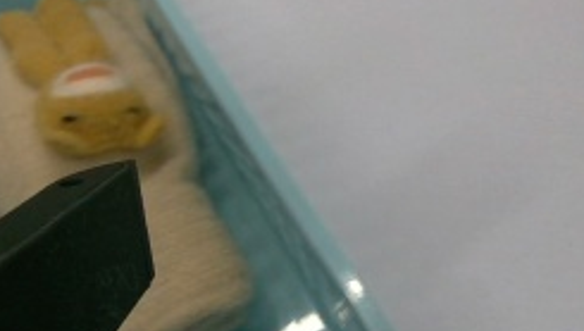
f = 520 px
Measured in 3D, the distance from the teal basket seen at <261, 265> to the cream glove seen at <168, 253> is 47mm.
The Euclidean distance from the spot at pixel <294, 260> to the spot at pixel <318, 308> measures 22mm.
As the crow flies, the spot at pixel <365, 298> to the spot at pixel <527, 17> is 206mm.
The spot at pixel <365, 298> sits 124mm from the camera.
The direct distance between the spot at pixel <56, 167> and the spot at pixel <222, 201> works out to 66mm.
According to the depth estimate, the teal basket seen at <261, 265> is 215mm from the camera.
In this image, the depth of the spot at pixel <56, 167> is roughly 194mm.
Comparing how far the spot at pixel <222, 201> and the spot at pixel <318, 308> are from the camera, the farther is the spot at pixel <222, 201>.
